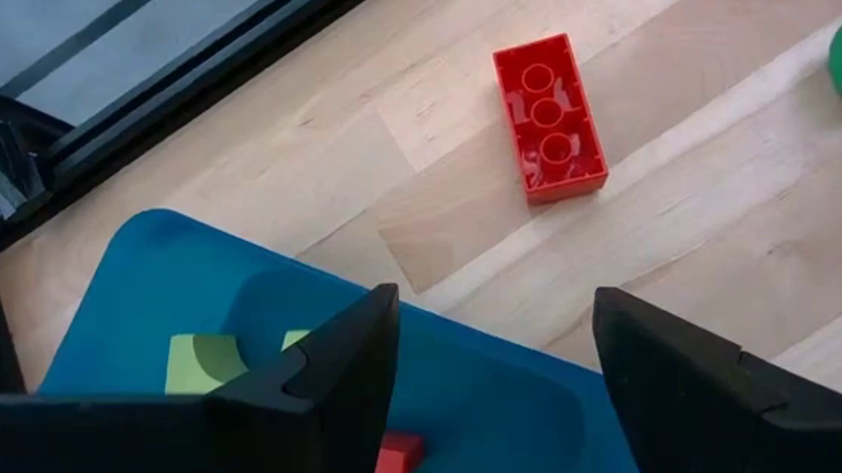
Which way would a fan aimed from the green block at pixel <204, 364> at the red block at pixel <562, 161> push the air, left or right as seen by the camera?
Right.

If the arm must grab whichever item is horizontally nearer the left edge of the image, which does it take, the red block at pixel <562, 161> or the green block at pixel <204, 364>?
The green block.

Cropping in from just one edge, from which edge, bottom or top, would the green block at pixel <204, 364> survive longer than the red block at pixel <562, 161>?
Top.

